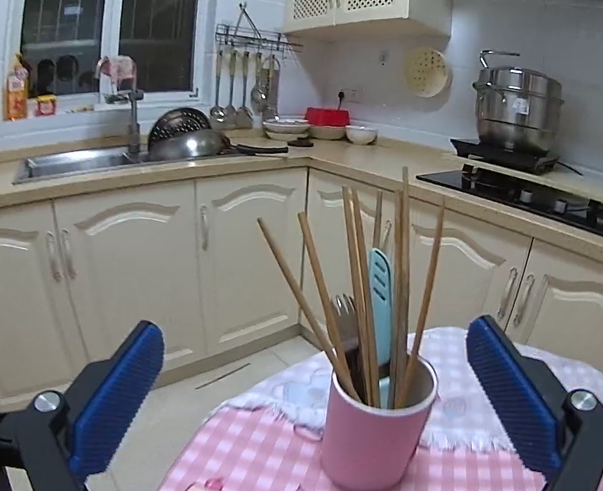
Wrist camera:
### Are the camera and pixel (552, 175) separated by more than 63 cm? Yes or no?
Yes

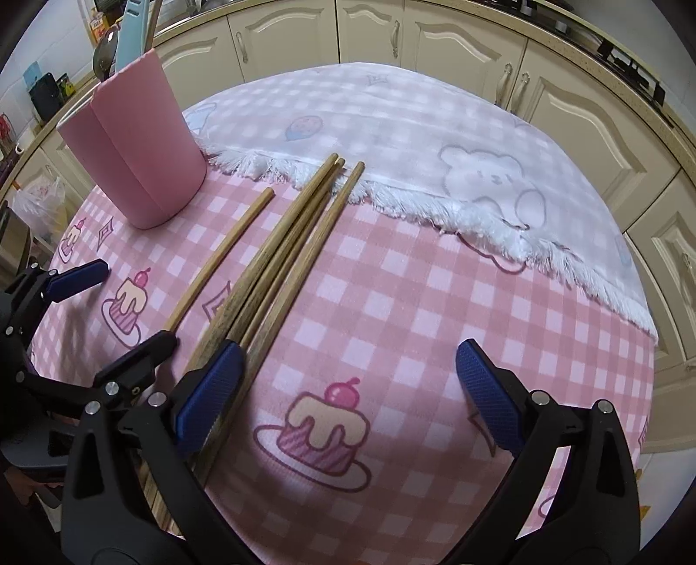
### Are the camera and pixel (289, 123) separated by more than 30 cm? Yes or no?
No

